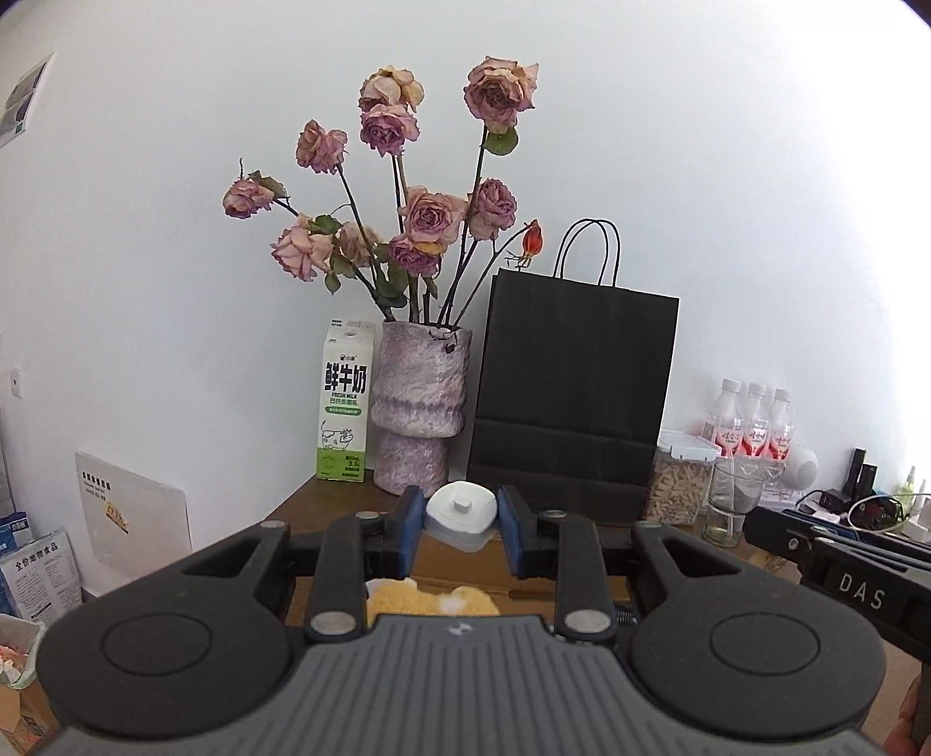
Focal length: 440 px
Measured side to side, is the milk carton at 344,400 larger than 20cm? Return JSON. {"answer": false}
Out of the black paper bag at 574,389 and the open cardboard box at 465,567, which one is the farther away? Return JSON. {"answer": "black paper bag"}
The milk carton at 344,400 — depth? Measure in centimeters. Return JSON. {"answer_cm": 60.5}
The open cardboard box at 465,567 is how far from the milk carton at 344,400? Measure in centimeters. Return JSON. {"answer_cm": 31.4}
